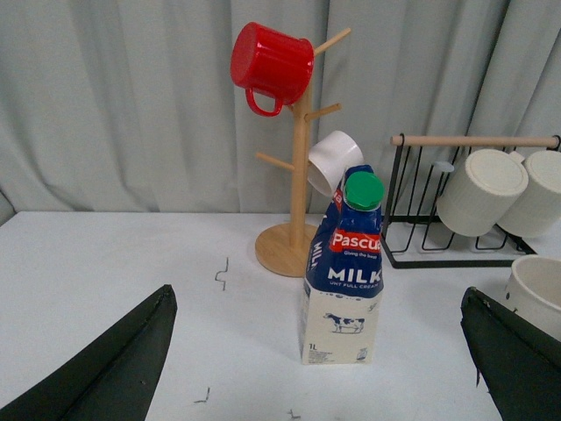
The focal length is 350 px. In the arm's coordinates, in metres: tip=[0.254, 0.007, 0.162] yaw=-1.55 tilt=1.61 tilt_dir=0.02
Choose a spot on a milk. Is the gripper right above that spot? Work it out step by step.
Milk: pixel (344, 281)
Spot straight below the gripper: below the image
Offset right in the image ≈ 0.050 m
Offset up in the image ≈ 0.158 m
Image right, in the arm's axes = (cos(yaw), sin(yaw)) = (cos(-1.55), sin(-1.55)) = (0.021, -1.000)
Image up, in the arm's axes = (-sin(yaw), cos(yaw)) = (1.000, 0.021)
Move = offset right × image right + offset up × image up = 0.050 × (0.021, -1.000) + 0.158 × (1.000, 0.021) = (0.159, -0.047) m
Goal = tip + move = (0.254, 0.007) + (0.159, -0.047) = (0.413, -0.040) m
Length of the move = √(0.159² + (-0.047)²) = 0.166 m
Lined up (within 0.02 m)? 0.166 ≥ 0.02, so no
